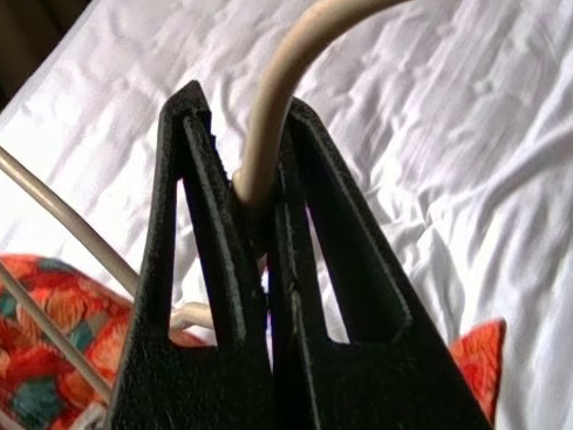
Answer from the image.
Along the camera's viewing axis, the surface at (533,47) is 79 cm out.
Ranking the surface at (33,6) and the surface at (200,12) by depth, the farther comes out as the surface at (33,6).
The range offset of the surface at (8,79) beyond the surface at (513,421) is 97 cm.
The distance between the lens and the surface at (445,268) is 68 cm.
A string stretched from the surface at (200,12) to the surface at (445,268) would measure 43 cm.
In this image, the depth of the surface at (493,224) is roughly 69 cm.
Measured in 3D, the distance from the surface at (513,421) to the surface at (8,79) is 132 cm.
